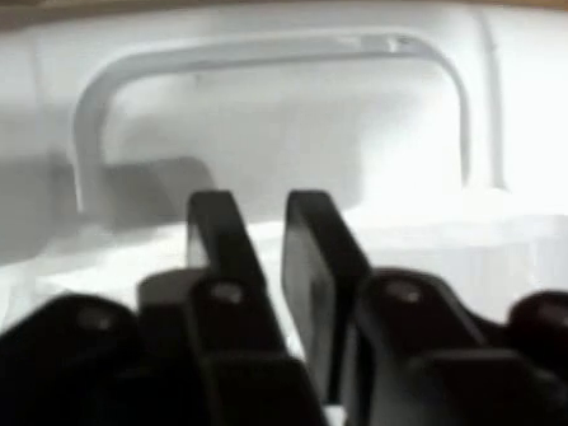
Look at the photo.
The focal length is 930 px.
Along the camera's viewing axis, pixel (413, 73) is 20.5 cm out.
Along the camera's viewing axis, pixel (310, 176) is 19.4 cm out.
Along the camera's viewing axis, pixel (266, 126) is 18.9 cm out.
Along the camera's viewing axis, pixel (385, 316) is 12.9 cm out.
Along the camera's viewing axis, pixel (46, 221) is 16.8 cm out.
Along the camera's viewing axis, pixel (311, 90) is 19.3 cm out.
